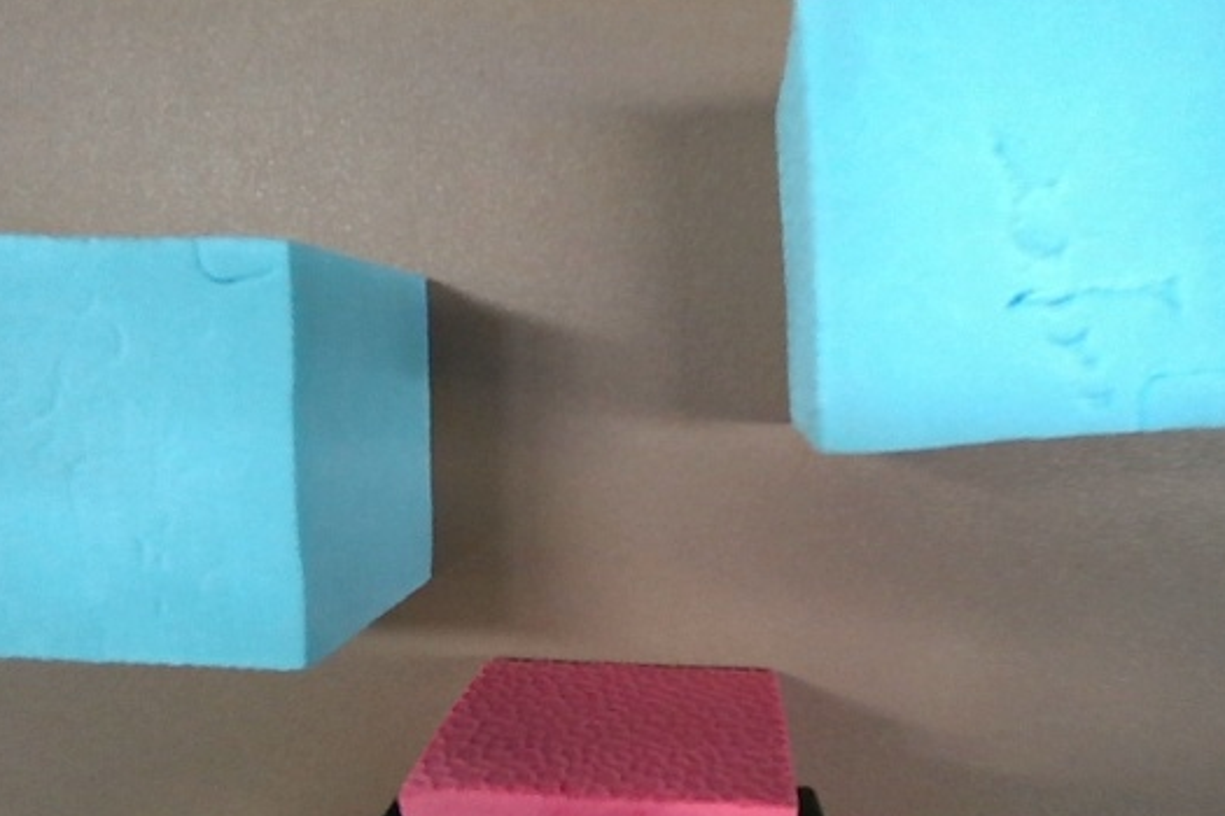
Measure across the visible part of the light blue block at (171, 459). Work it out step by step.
Physical span ≈ 6.0 cm
Edge pixels: (171, 238), (171, 663)
Span in the image = 663 − 238 = 425 px
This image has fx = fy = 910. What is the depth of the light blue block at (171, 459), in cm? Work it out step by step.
Depth = focal length × physical span / span in the image = 910 × 6.0 / 425 = 12.8 cm
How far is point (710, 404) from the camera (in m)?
0.179
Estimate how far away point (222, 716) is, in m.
0.197
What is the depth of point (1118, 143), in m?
0.111
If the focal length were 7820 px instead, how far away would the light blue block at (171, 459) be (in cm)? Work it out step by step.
Depth = focal length × physical span / span in the image = 7820 × 6.0 / 425 = 110.4 cm
